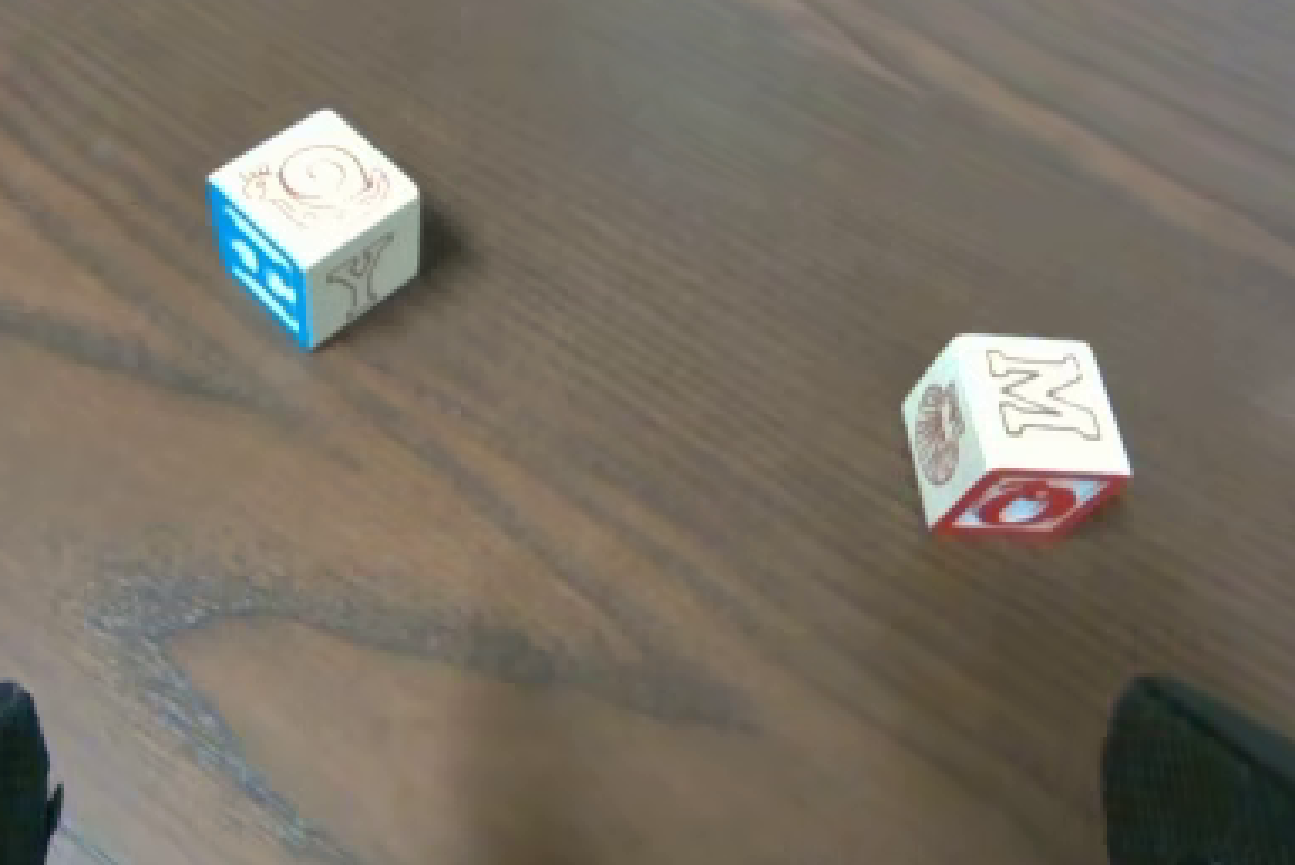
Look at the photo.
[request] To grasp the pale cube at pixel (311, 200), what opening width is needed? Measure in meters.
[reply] 0.040 meters
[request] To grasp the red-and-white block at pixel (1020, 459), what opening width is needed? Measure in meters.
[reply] 0.039 meters
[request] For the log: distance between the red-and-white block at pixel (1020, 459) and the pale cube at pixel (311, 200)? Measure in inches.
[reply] 5.6 inches
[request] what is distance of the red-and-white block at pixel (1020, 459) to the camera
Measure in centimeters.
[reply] 20.1 centimeters
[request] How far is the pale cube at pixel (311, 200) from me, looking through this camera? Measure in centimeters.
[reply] 21.0 centimeters
